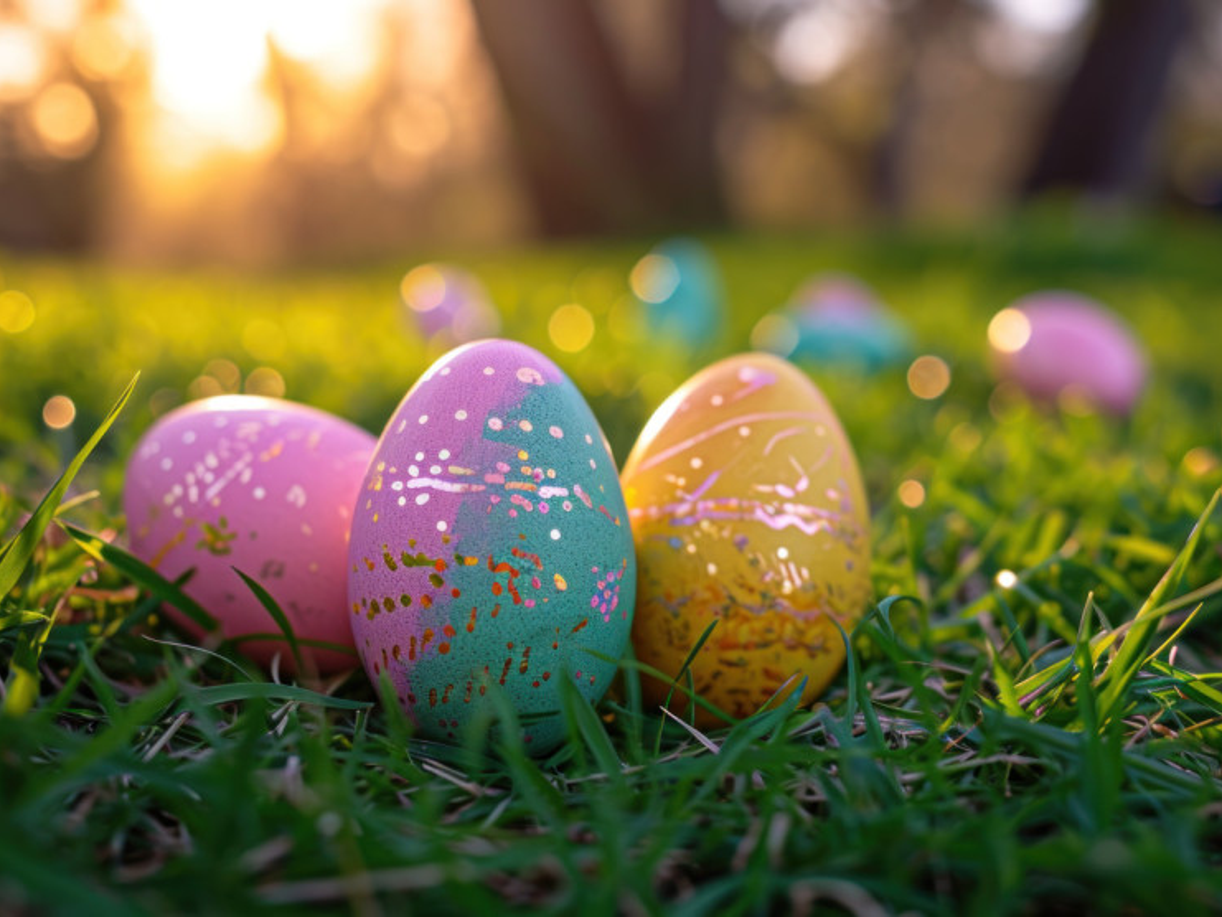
* **viewer distance to the easter egg at pixel x=490, y=545:** 17.9cm.
* **straight-line distance the grass blade at pixel x=43, y=515 to the pink easter egg at pixel x=253, y=517:** 3.3cm.
* **distance from camera to the yellow easter egg at pixel x=746, y=535:** 19.7cm.
* **camera range to the grass blade at pixel x=43, y=515:** 18.0cm.
* **measured depth of the pink easter egg at pixel x=253, y=517:** 20.5cm.
* **line length the spot at x=742, y=490 to the yellow easter egg at pixel x=746, y=535:** 0.7cm.
* **range to the spot at x=429, y=558:** 17.9cm.
